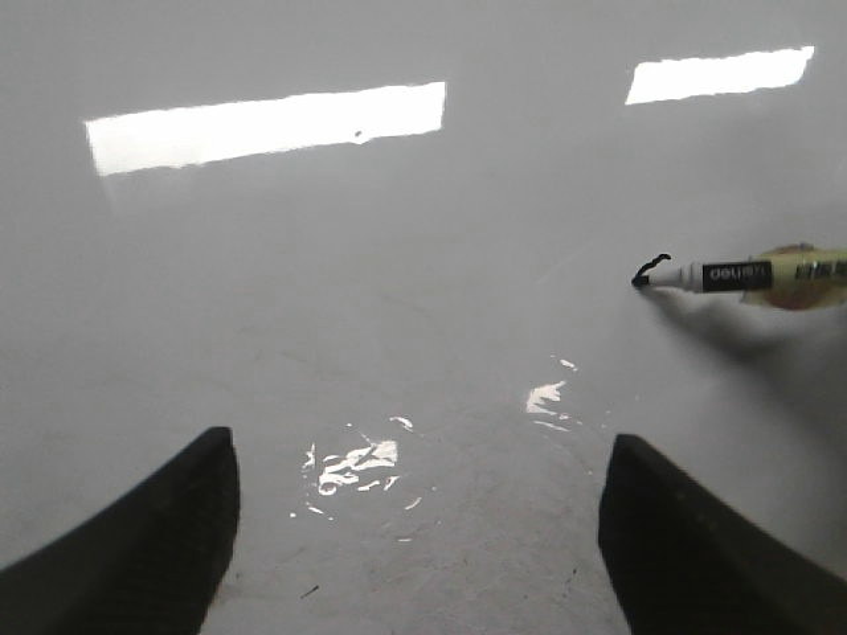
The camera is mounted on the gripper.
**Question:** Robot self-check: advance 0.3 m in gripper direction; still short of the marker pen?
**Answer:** Nope

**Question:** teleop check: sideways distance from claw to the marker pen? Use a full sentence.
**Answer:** Lining my fingers up with the marker pen takes a sideways move of 0.151 m to the right.

